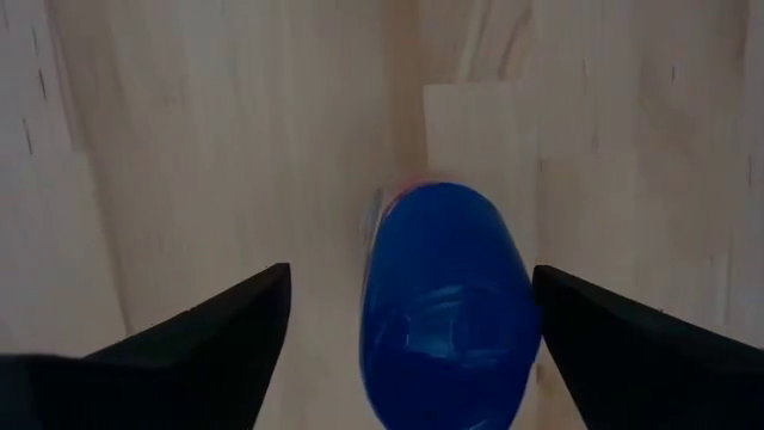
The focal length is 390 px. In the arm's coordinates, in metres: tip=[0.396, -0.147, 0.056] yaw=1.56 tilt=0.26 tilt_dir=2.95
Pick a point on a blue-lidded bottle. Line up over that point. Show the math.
Blue-lidded bottle: at (448, 303)
Where the gripper would land: (420, 285)
Offset right in the image ≈ 0.002 m
Offset up in the image ≈ 0.004 m
Image right, in the arm's axes = (cos(yaw), sin(yaw)) = (cos(1.56), sin(1.56)) = (0.011, 1.000)
Image up, in the arm's axes = (-sin(yaw), cos(yaw)) = (-1.000, 0.011)
Move = offset right × image right + offset up × image up = 0.002 × (0.011, 1.000) + 0.004 × (-1.000, 0.011) = (-0.004, 0.002) m
New position = tip + move = (0.396, -0.147) + (-0.004, 0.002) = (0.392, -0.145) m
Distance to move = √((-0.004)² + 0.002²) = 0.004 m
Lined up before moving (within 0.02 m)? 0.004 < 0.02, so yes
